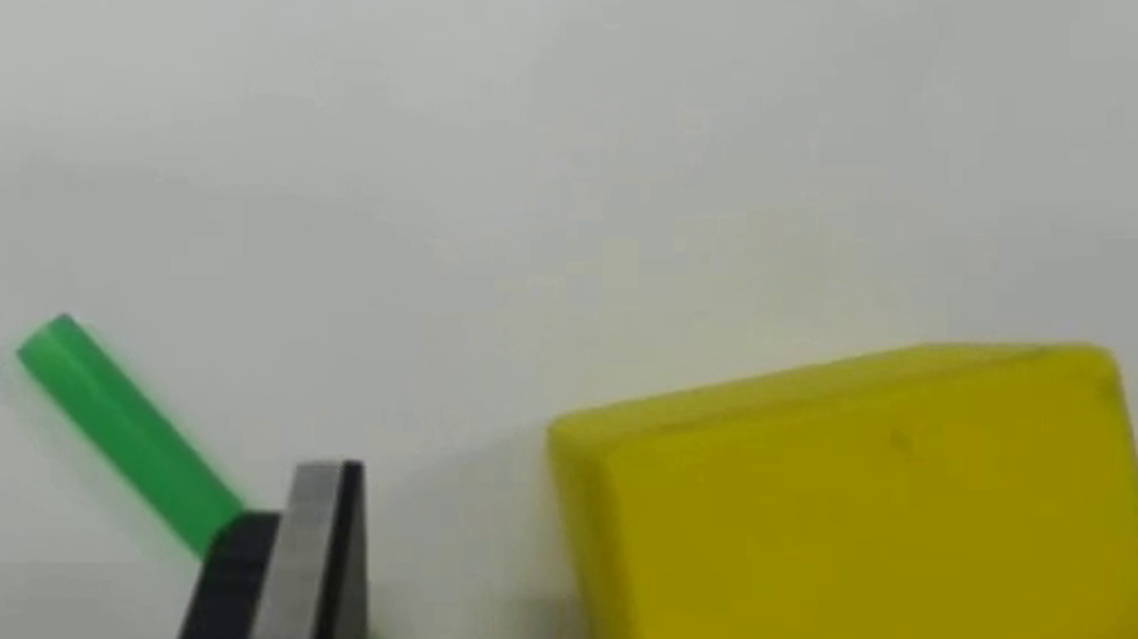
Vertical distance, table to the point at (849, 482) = 0.050 m
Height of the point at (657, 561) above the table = 0.049 m
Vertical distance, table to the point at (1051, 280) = 0.000 m
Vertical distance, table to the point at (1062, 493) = 0.051 m
